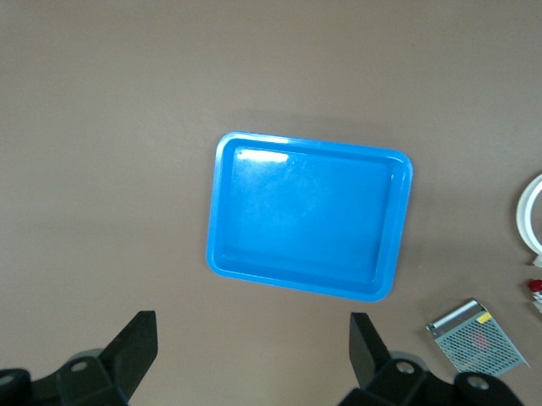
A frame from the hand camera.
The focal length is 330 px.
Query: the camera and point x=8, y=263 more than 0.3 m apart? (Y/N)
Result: Y
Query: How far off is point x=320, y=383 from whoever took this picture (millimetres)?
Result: About 639 mm
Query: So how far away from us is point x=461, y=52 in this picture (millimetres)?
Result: About 532 mm
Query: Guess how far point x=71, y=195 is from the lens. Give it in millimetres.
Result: About 662 mm
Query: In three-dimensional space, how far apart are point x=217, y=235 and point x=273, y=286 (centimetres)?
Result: About 14.6 cm
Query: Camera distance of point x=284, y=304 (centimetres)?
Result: About 62.9 cm
